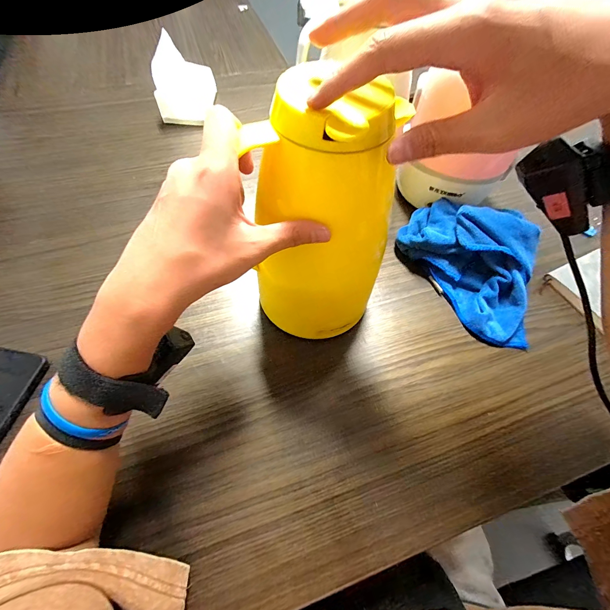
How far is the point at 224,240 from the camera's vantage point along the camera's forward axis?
21.0 centimetres

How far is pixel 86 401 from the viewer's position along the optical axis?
0.668 feet

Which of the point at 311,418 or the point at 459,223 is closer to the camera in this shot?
the point at 311,418

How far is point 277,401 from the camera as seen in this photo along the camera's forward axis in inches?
14.13

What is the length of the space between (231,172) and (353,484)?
319 millimetres

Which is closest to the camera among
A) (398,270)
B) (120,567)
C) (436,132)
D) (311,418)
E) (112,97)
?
(436,132)

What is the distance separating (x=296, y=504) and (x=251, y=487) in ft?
0.163

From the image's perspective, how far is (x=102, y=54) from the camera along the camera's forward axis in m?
0.782

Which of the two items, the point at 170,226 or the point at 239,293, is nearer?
the point at 170,226

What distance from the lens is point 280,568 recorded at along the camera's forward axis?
280mm

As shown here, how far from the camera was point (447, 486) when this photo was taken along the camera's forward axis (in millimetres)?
322

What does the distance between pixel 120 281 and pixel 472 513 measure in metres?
0.397

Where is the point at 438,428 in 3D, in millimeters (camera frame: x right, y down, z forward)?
(155, 144, 348)

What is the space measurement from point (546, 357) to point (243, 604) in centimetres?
43.8

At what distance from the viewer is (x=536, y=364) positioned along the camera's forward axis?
1.280 feet

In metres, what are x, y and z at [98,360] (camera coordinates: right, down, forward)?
(-0.137, 0.037, 0.199)

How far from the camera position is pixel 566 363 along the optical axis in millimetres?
386

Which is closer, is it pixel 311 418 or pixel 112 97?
pixel 311 418

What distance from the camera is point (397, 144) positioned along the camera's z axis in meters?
0.195

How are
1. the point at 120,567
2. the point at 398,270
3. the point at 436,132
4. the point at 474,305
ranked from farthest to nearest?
1. the point at 398,270
2. the point at 474,305
3. the point at 120,567
4. the point at 436,132

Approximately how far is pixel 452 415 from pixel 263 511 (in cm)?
23.6

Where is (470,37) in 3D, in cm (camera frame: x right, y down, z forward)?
(8.1, -13.2, 14.8)
